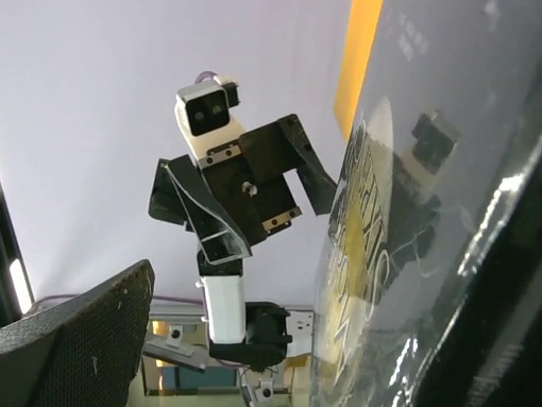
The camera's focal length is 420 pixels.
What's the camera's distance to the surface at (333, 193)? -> 353mm
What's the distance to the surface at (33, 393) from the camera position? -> 77mm
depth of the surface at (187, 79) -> 789mm
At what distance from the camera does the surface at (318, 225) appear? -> 978mm
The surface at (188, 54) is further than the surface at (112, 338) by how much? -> 655mm
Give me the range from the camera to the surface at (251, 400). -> 955mm
